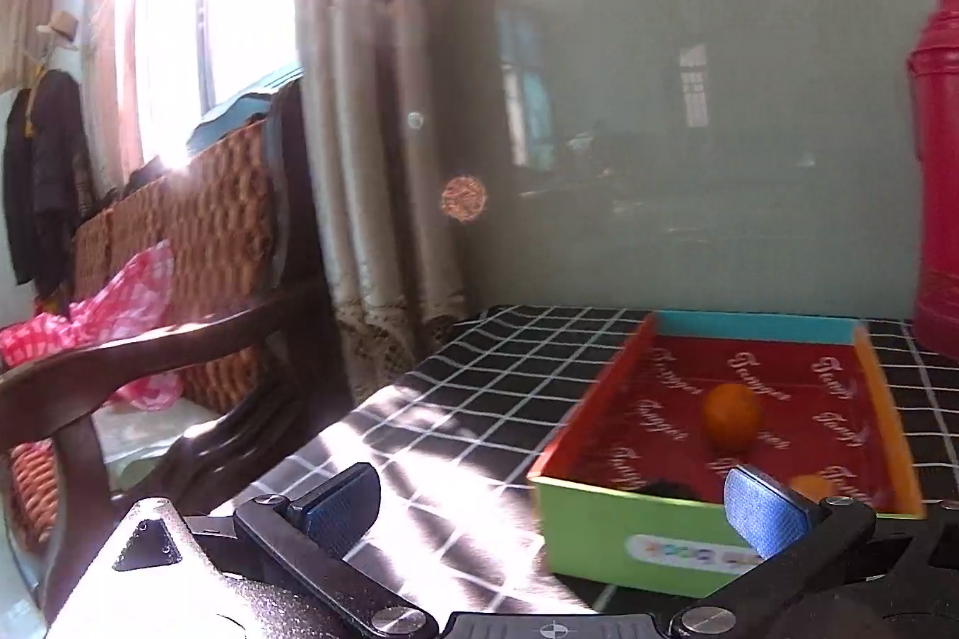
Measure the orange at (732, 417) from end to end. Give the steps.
Physical size ≈ 4.4 cm
Edge pixels: (732, 383), (732, 454)
Size in the image = 454 − 383 = 71 px
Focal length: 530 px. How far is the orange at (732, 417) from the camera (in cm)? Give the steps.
Distance from the camera = focal length × physical size ÷ size in the image = 530 × 4.4 ÷ 71 = 32.8 cm
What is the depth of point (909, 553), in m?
0.067
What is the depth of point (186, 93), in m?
1.121
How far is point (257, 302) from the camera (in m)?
0.630
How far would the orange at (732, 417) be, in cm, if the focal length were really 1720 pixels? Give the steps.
Distance from the camera = focal length × physical size ÷ size in the image = 1720 × 4.4 ÷ 71 = 106.6 cm
